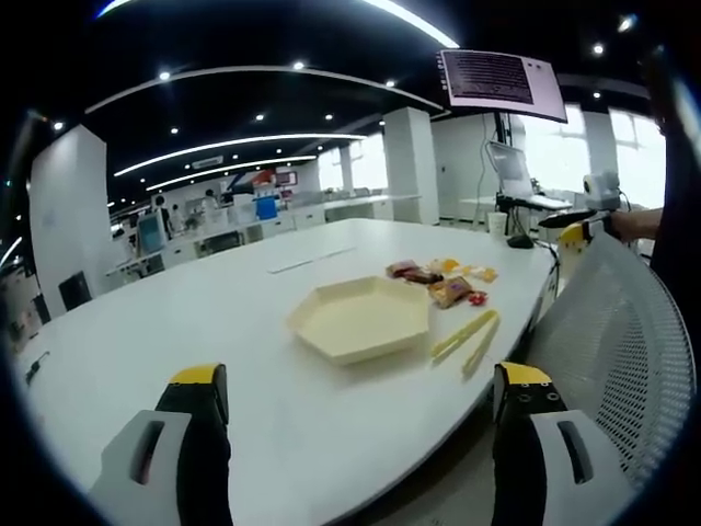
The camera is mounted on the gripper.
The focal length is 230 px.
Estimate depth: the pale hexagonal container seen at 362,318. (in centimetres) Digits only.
35.6
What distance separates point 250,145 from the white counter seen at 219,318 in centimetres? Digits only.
595.5
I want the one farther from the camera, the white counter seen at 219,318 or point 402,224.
point 402,224
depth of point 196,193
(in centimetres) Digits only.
494.7
